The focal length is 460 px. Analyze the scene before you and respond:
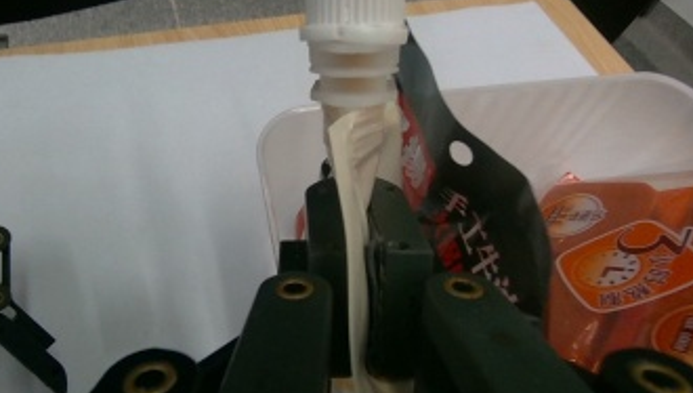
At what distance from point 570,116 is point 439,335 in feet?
0.784

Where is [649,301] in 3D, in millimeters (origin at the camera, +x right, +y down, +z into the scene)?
(119, 41, 190)

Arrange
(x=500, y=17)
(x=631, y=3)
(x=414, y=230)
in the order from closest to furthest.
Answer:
1. (x=414, y=230)
2. (x=500, y=17)
3. (x=631, y=3)

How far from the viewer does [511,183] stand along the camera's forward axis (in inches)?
4.97

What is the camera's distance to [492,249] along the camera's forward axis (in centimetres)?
13.5

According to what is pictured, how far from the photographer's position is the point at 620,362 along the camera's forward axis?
0.061 m

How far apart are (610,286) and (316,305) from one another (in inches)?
7.24

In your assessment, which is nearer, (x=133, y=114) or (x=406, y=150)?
(x=406, y=150)

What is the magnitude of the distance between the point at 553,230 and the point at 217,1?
4.135 ft

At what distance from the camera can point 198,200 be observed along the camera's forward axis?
27.2 cm

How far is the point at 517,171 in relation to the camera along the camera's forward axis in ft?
0.407

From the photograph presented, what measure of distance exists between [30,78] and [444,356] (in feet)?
1.137

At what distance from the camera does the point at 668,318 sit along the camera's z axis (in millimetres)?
180

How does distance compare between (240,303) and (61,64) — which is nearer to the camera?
(240,303)

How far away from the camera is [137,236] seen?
0.255 metres

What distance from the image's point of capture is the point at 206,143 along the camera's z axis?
0.294 meters

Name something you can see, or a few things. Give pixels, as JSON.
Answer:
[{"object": "spouted pouch", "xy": [349, 148]}]

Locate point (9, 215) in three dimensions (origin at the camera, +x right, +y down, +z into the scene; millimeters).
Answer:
(-195, 11, 248)
